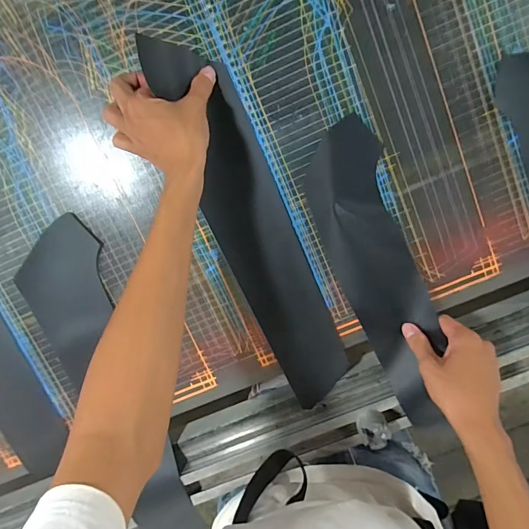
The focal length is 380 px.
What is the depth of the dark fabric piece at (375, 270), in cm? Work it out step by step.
Edges: (333, 123), (434, 424)
Actual span ≈ 38.2 cm
Span in the image = sqrt((434 - 333)^2 + (424 - 123)^2) = 317 px
Distance = focal length * actual span / span in the image = 380 * 38.2 / 317 = 45.8 cm
